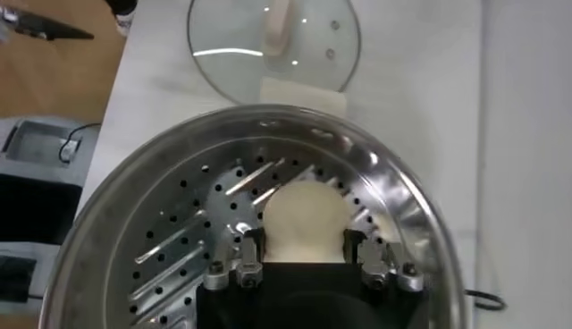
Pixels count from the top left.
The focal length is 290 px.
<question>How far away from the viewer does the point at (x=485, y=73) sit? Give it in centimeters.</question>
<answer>52.0 centimeters.</answer>
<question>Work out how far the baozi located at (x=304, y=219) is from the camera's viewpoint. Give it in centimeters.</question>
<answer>21.8 centimeters.</answer>
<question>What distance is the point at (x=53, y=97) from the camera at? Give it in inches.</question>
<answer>45.0 inches.</answer>
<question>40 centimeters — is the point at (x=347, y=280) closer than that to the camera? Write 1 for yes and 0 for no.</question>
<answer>1</answer>
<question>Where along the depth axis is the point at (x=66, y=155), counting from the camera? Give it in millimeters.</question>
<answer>889 millimeters.</answer>
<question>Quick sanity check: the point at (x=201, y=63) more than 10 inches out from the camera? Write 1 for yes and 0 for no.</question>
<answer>1</answer>
